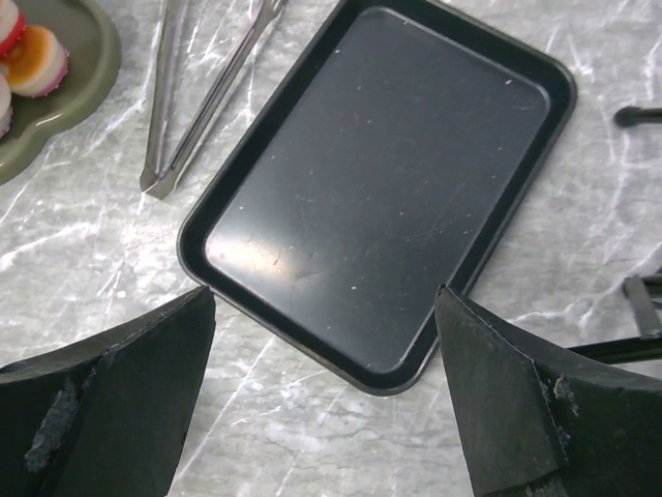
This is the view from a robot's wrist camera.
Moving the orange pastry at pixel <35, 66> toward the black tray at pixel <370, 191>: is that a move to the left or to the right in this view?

Right.

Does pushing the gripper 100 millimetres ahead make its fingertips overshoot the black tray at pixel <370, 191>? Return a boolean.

False

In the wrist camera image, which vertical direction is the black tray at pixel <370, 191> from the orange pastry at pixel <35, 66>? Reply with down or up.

Down.

